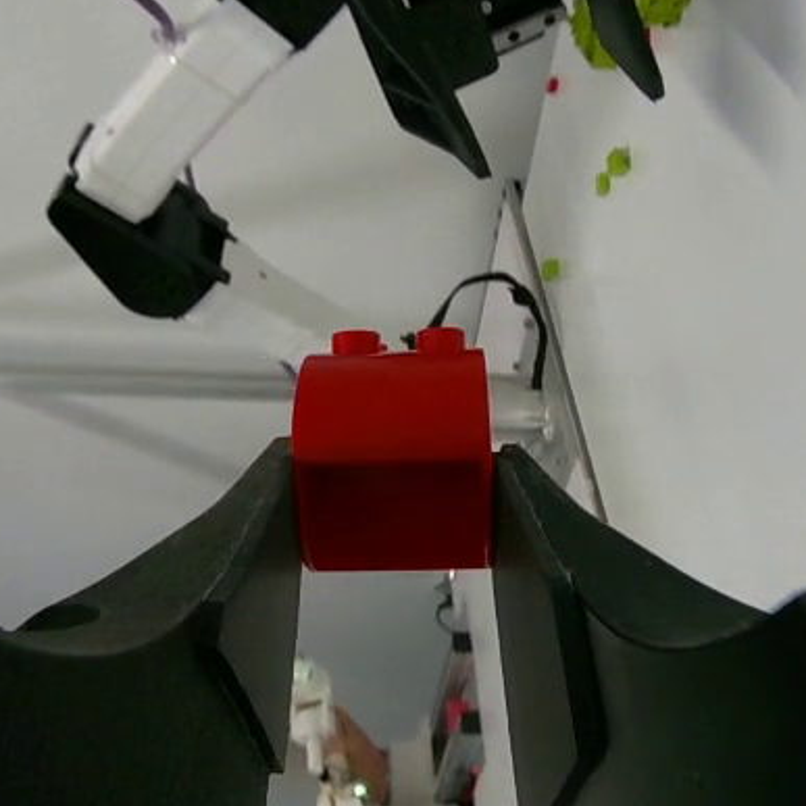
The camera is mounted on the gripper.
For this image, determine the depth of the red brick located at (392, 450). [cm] 13.1 cm.
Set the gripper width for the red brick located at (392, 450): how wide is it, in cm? 3.2 cm.
